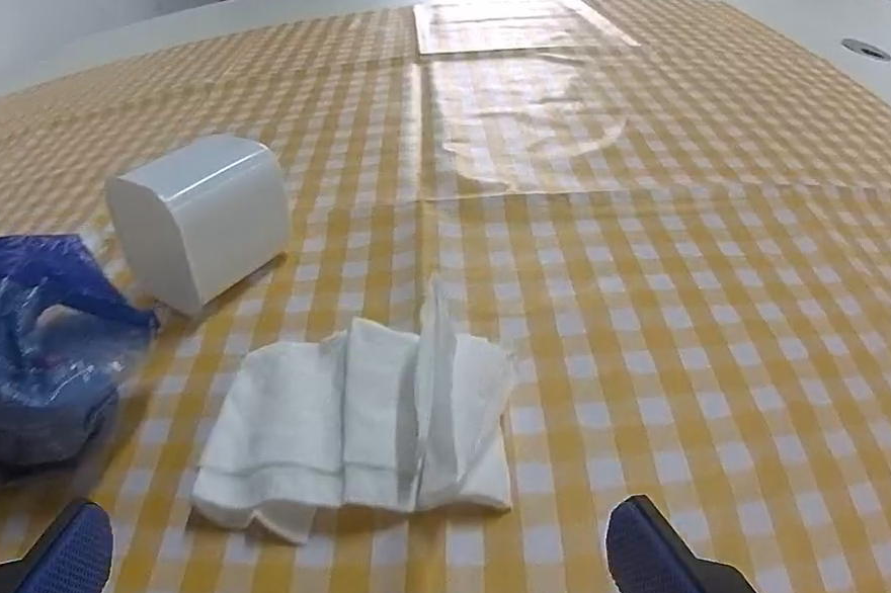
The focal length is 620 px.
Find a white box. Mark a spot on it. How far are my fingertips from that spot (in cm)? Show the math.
Where the fingertips would meet: at (365, 504), depth ≈ 12.9 cm
White box: at (201, 220), depth ≈ 23.8 cm
Forward = object depth − fingertip depth = 23.8 − 12.9 = 10.9 cm
Right of the fingertips ≈ -6.4 cm
Down from the fingertips ≈ -8.1 cm
Total distance = √(forward² + right² + down²) = √(10.9² + (-6.4)² + (-8.1)²) = 15.0 cm
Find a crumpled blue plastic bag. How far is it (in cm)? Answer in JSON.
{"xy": [9, 370], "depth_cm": 17.1}
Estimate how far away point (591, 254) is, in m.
0.26
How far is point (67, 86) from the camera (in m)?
0.70
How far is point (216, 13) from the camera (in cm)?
89.0
